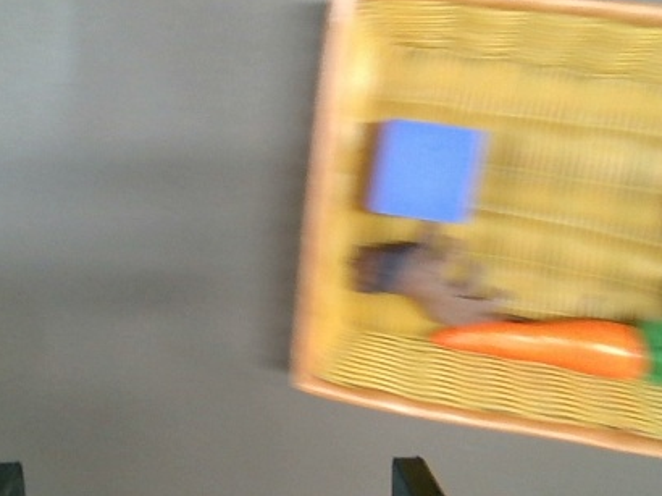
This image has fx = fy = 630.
If this photo were flipped vertically, top to bottom, would the orange carrot be on the left or right side of the brown toy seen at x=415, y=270?
right
For someone standing in front of the camera and facing it, is the orange carrot to their right or left?
left
With x growing to the right, is centre_x minus the yellow basket seen at x=601, y=100's x less than zero?
yes
If a scanner read this picture from top to bottom, which of the purple block seen at x=427, y=162 or the orange carrot would get scanned first?
the purple block
